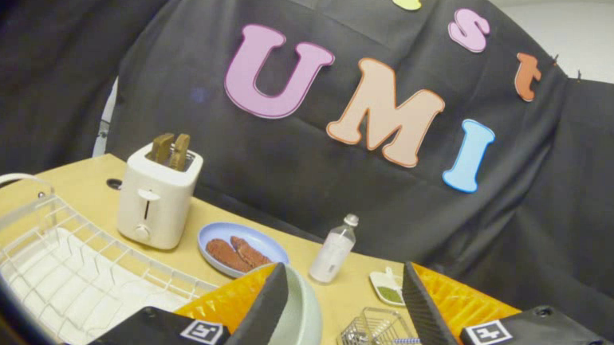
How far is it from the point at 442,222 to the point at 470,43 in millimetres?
841

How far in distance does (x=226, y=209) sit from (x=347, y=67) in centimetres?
63.9

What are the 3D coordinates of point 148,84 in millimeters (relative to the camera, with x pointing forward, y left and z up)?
(698, 537, 314)

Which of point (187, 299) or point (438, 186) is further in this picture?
point (438, 186)

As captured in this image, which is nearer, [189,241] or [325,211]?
[189,241]

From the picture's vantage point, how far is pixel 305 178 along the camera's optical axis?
81.0 cm

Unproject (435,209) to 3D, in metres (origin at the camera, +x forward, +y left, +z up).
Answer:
(0.864, -0.465, -0.159)

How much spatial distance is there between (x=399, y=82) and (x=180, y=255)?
2.728 ft

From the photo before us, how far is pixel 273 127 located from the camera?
30.28 inches

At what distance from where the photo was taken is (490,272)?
2.853 feet

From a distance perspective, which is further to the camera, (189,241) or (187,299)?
(189,241)

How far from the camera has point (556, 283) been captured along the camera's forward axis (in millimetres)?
569

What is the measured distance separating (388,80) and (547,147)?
0.920m

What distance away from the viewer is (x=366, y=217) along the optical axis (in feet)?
2.785

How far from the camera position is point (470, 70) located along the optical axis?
0.785m

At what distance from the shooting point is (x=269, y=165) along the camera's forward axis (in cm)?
79.3

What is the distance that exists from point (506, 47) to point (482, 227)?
3.103 ft

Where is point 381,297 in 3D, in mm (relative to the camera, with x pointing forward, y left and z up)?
(536, -162, -343)

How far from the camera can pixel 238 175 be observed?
793 mm

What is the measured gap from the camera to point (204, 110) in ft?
2.422

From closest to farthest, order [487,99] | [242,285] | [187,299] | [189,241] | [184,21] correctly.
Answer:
[242,285] < [187,299] < [189,241] < [184,21] < [487,99]

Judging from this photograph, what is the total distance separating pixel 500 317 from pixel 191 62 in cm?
89.6

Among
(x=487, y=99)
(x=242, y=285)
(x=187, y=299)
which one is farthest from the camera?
(x=487, y=99)
